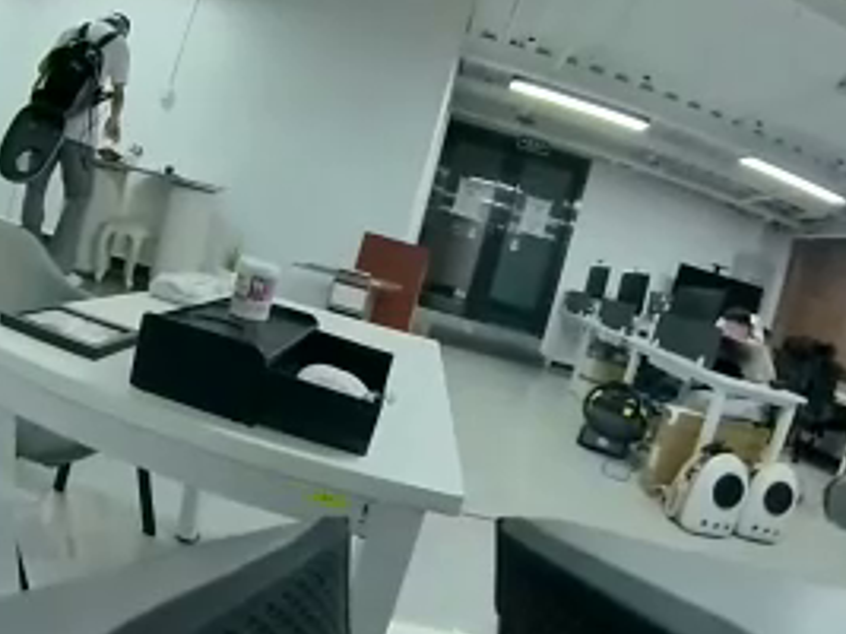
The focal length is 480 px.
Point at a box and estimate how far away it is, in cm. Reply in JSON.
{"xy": [258, 366], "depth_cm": 45.6}
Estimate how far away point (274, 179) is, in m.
3.212
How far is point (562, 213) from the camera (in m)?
4.764
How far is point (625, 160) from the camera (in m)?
4.485
